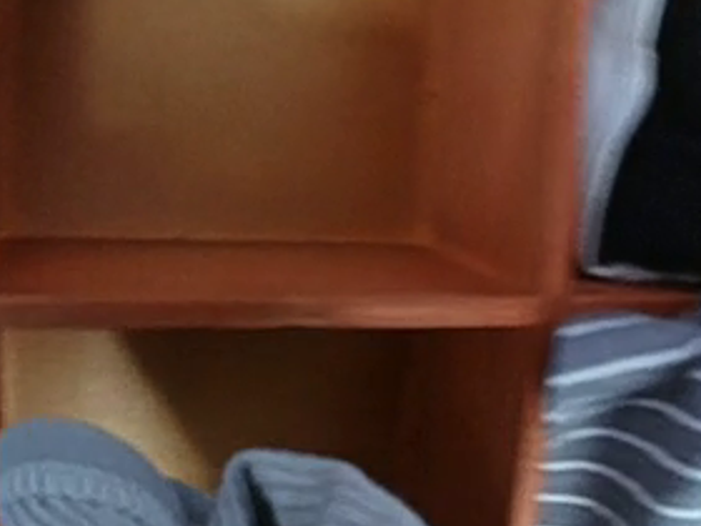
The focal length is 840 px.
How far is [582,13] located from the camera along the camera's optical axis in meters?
0.108

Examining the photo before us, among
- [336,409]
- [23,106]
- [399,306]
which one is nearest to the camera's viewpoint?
[399,306]

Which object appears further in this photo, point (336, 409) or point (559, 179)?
point (336, 409)

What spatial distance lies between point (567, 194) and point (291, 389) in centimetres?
6.8

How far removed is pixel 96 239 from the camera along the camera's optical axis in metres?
0.138

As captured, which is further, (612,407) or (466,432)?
(466,432)

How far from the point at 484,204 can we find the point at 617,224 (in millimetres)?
21

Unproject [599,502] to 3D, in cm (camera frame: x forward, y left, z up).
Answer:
(11.5, -3.6, -3.5)

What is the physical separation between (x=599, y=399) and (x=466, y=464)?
0.099 ft

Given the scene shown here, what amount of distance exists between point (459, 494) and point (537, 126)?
62 millimetres

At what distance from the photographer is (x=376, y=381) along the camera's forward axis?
16.0cm

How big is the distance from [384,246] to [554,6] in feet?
0.179

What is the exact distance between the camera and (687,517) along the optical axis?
0.108 metres

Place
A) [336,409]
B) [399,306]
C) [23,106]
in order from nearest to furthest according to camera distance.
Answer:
[399,306]
[23,106]
[336,409]

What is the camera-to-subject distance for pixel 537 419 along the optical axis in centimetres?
11.6

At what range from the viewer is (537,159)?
116 millimetres

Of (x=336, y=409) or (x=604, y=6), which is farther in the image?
(x=336, y=409)

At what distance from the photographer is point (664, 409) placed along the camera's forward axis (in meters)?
0.107

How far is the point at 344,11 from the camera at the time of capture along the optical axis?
0.145 m

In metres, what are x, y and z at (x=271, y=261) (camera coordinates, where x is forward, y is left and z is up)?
(0.128, 0.012, 0.000)

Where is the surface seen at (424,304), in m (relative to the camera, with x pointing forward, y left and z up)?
(0.111, -0.010, -0.005)

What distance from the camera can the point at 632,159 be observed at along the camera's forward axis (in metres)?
0.123

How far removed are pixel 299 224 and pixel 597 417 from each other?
0.063m
